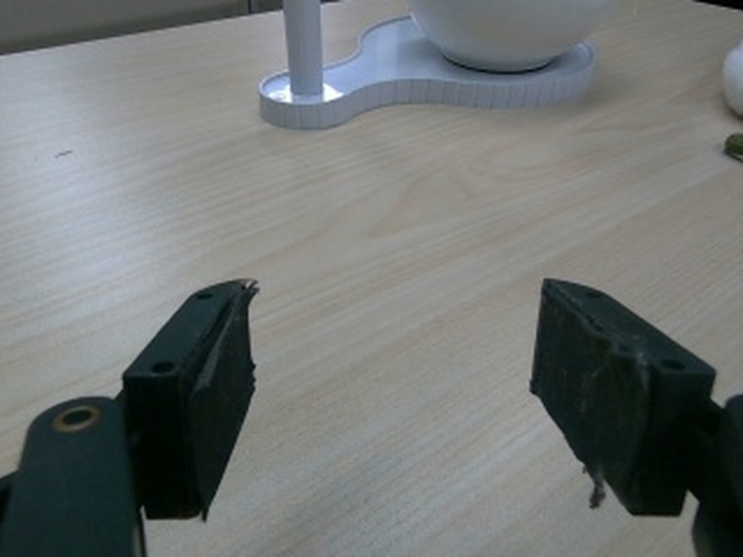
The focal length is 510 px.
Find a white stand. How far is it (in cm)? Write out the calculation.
Location: (398, 73)
Opposite edges: (288, 62), (547, 104)
Apparent size = √((547 - 288)² + (104 - 62)²) = 262 px
Physical size ≈ 16.2 cm
Depth = focal length × physical size / apparent size = 510 × 16.2 / 262 = 31.5 cm
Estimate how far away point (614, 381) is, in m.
0.08
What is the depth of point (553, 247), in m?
0.21
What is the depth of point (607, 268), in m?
0.20
